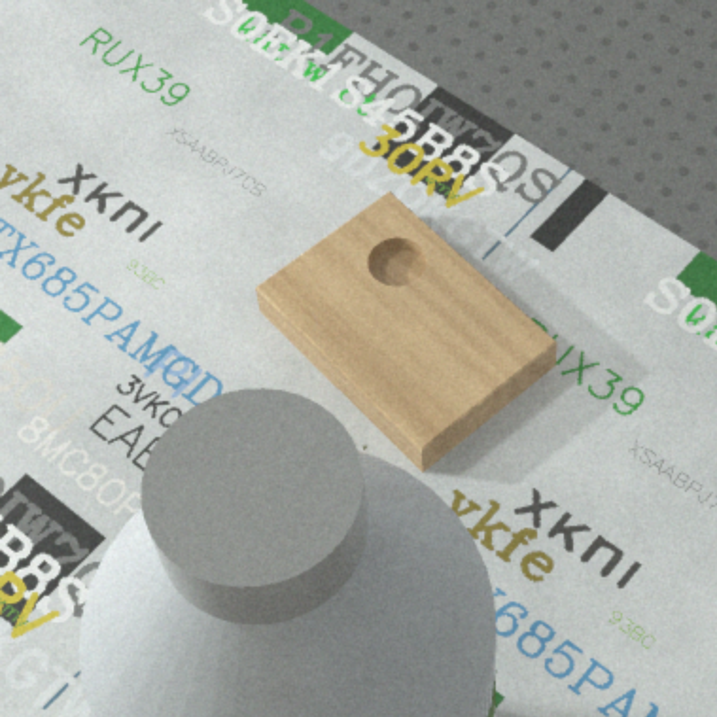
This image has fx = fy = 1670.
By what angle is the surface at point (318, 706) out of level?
About 58 degrees

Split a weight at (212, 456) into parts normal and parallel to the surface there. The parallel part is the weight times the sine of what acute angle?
About 0 degrees

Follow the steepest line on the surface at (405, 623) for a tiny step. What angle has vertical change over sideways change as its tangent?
About 58 degrees

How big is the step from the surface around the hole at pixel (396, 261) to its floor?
About 0.5 cm

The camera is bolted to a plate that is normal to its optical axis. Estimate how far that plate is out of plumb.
About 59 degrees

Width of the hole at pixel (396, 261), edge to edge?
About 1.5 cm

